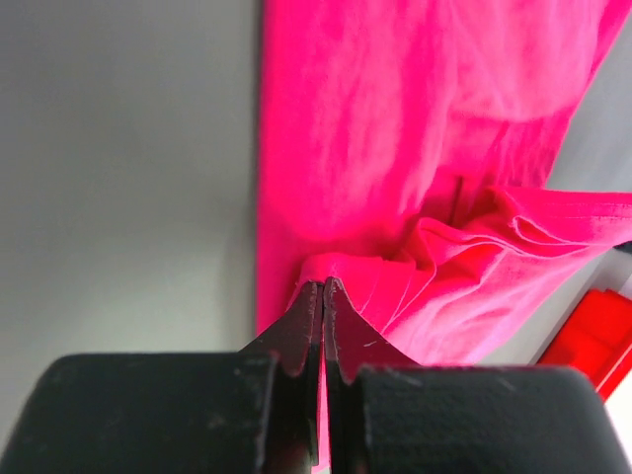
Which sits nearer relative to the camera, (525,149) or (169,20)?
(169,20)

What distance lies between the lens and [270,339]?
0.09 meters

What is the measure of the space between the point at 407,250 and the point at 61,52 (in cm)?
16.1

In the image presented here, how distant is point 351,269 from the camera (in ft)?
0.56

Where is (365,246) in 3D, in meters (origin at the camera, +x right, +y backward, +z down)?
(0.021, -0.185, 0.004)

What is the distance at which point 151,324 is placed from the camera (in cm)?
14.8

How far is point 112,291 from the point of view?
0.435 ft

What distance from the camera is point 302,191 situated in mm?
150

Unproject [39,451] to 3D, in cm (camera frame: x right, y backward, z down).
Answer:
(-2.2, -3.0, 1.7)

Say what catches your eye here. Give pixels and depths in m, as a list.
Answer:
- crate [592,336]: 0.531 m

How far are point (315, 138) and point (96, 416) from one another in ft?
0.40

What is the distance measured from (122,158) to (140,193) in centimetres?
1.2

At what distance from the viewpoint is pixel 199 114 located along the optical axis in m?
0.12

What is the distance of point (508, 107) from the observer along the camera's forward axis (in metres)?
0.20

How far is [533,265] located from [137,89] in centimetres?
21.5

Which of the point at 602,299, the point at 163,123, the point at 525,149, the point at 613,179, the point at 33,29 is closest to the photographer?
the point at 33,29

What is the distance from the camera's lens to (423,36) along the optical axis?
14.4 centimetres

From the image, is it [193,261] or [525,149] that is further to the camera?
[525,149]
